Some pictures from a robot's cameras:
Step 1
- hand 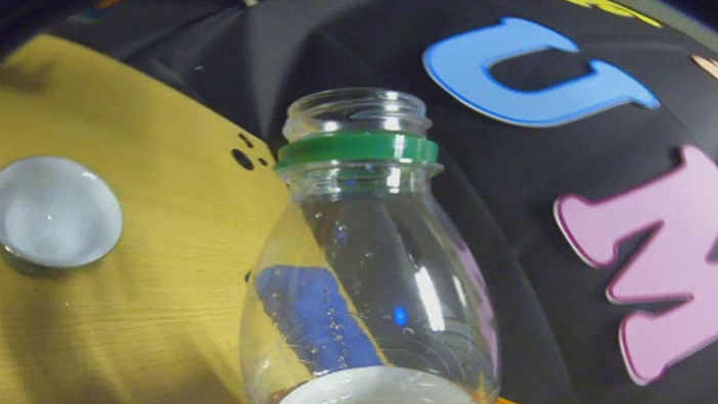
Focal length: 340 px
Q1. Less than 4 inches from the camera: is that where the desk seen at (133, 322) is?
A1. No.

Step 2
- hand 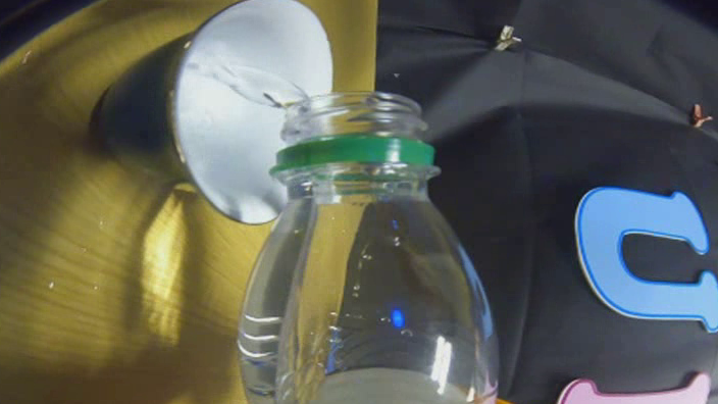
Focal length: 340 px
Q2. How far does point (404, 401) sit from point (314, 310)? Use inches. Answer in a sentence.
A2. The actual distance between point (314, 310) and point (404, 401) is close to 1.2 inches.

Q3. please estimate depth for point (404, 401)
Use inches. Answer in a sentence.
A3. The camera sees point (404, 401) at a depth of 2.2 inches.

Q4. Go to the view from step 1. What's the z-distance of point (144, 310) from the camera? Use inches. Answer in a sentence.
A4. The camera sees point (144, 310) at a depth of 5.8 inches.

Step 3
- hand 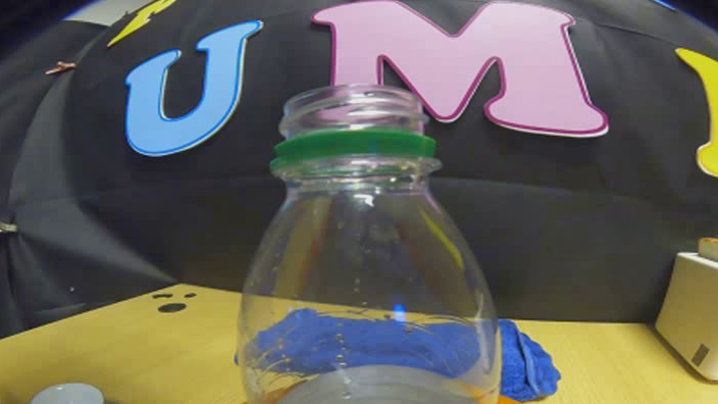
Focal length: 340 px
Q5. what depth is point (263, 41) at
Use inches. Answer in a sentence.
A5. The depth of point (263, 41) is 16.7 inches.

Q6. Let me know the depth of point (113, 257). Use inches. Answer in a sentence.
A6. Seen from the camera, point (113, 257) lies at a depth of 20.0 inches.

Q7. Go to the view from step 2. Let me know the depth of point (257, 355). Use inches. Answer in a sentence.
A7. The range from the camera to point (257, 355) is 2.6 inches.

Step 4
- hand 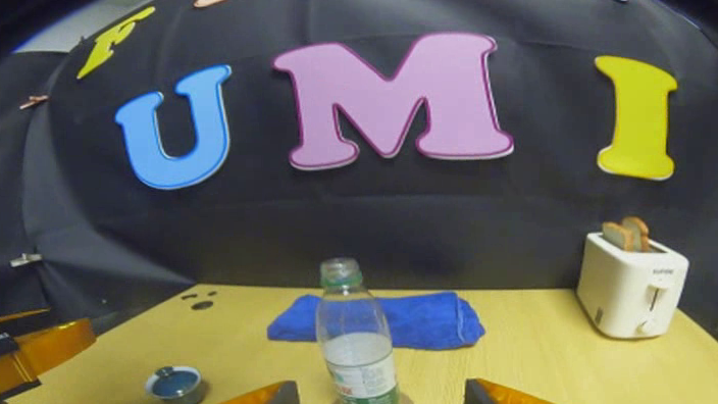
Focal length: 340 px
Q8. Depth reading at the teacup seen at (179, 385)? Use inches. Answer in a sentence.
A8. In camera coordinates, the teacup seen at (179, 385) has a depth of 11.7 inches.

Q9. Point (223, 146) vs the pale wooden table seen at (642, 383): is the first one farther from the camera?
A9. Yes.

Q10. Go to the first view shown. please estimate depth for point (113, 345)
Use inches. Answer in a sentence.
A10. The camera's distance to point (113, 345) comes out to 4.5 inches.

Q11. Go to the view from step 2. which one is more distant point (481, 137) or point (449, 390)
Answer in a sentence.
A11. Checking point (481, 137) against point (449, 390), the farther from the camera turns out to be point (481, 137).

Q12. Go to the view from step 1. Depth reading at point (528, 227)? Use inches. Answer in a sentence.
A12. The photo places point (528, 227) at a depth of 14.7 inches.

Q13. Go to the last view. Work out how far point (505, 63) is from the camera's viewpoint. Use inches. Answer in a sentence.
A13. The camera's distance to point (505, 63) comes out to 17.8 inches.

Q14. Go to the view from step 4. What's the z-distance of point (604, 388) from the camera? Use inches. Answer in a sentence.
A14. The camera is separated from point (604, 388) by 9.3 inches.

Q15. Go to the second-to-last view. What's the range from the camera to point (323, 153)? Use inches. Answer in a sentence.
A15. Point (323, 153) is at a depth of 2.8 inches.

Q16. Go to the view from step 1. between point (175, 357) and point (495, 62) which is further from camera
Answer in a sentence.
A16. Depth comparison of point (175, 357) and point (495, 62): the farther is point (495, 62).

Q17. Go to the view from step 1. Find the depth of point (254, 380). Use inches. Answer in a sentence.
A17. The distance between the lens and point (254, 380) is 2.6 inches.

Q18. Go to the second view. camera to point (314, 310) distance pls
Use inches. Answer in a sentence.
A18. The z-distance from the camera to point (314, 310) is 2.5 inches.

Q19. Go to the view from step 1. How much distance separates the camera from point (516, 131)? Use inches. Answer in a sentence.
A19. The camera sees point (516, 131) at a depth of 15.3 inches.

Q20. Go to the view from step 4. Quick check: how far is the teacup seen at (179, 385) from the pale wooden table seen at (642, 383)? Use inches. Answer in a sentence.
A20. From the teacup seen at (179, 385) to the pale wooden table seen at (642, 383) it is 23.1 inches.

